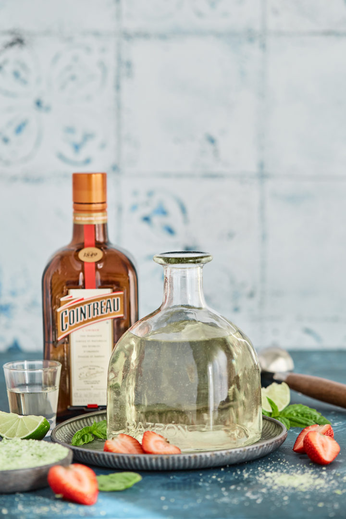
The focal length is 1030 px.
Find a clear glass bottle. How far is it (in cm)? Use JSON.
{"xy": [184, 370], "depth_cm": 86.5}
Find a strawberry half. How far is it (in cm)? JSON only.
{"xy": [74, 483], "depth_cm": 78.2}
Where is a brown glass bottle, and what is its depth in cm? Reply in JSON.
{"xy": [90, 305], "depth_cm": 100.2}
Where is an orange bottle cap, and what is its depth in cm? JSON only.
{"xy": [89, 190], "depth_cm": 99.6}
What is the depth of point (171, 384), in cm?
86.1
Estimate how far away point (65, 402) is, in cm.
101.7
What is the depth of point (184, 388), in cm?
85.9
